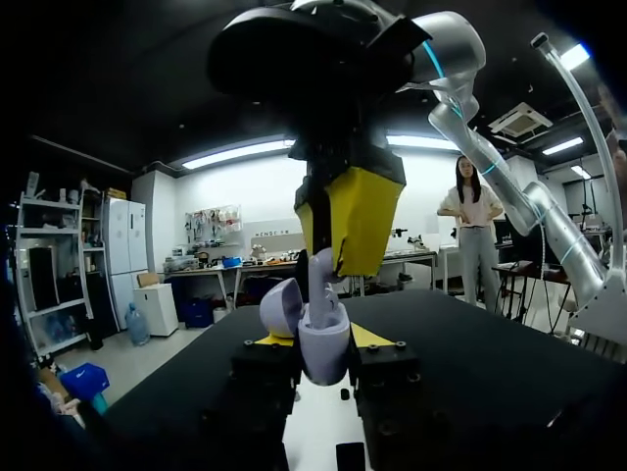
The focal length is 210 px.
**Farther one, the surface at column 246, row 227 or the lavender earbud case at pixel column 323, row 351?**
The surface at column 246, row 227

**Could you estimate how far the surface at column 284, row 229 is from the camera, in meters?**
3.1 meters

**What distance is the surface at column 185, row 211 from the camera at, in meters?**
3.1 meters

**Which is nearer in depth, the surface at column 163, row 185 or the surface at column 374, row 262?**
The surface at column 374, row 262

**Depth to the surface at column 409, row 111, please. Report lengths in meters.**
2.7 meters

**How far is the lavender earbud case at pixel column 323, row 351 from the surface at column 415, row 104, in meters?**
3.8 meters

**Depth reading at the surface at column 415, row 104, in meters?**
2.6 meters

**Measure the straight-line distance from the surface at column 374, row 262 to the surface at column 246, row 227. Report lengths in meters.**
3.3 meters

